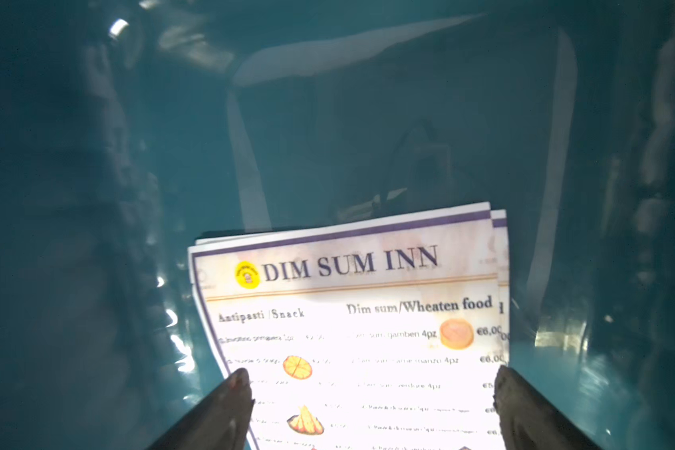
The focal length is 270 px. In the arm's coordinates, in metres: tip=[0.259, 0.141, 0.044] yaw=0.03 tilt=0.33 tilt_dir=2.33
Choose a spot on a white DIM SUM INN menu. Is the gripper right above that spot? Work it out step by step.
White DIM SUM INN menu: pixel (360, 315)
Spot straight below the gripper: (386, 338)
Error right in the picture ≈ -0.013 m
Error up in the picture ≈ 0.009 m
Picture right, in the arm's axes = (cos(yaw), sin(yaw)) = (cos(0.03), sin(0.03)) = (1.000, 0.030)
Picture up, in the arm's axes = (-sin(yaw), cos(yaw)) = (-0.030, 1.000)
Move = error right · picture right + error up · picture up = -0.013 · (1.000, 0.030) + 0.009 · (-0.030, 1.000) = (-0.013, 0.009) m
Target = tip + move = (0.259, 0.141) + (-0.013, 0.009) = (0.246, 0.150) m
Length of the move = √((-0.013)² + 0.009²) = 0.016 m
Lined up (within 0.02 m)? 0.016 < 0.02, so yes
